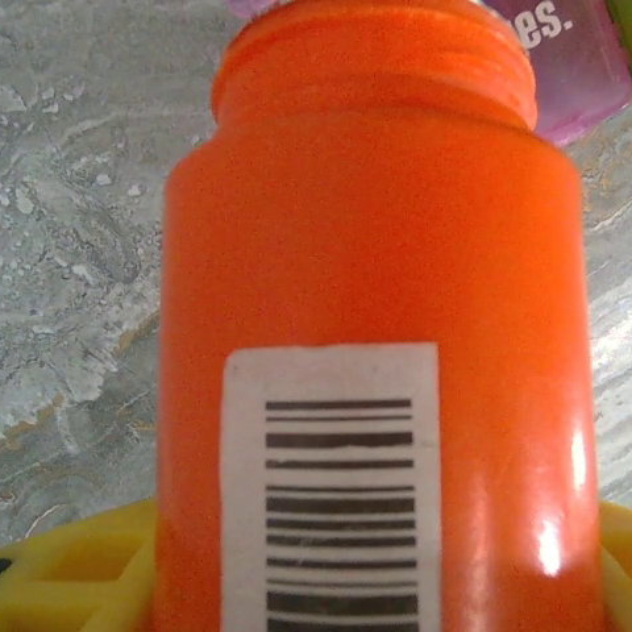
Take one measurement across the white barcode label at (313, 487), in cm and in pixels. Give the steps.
Real size ≈ 2.3 cm
Edge pixels: (221, 487), (439, 487)
Size in pixels = 439 - 221 = 218 px
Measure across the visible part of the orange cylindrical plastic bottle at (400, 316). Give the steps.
Real size ≈ 5.3 cm
Edge pixels: (162, 316), (585, 316)
Size in pixels = 585 - 162 = 423 px
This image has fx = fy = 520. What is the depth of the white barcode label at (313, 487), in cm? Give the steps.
Distance = focal length · real size / size in pixels = 520 · 2.3 / 218 = 5.5 cm
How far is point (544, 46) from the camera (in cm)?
8.6
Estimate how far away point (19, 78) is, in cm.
10.6
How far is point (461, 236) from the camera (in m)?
0.056
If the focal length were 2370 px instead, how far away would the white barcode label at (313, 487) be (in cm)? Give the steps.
Distance = focal length · real size / size in pixels = 2370 · 2.3 / 218 = 25.0 cm
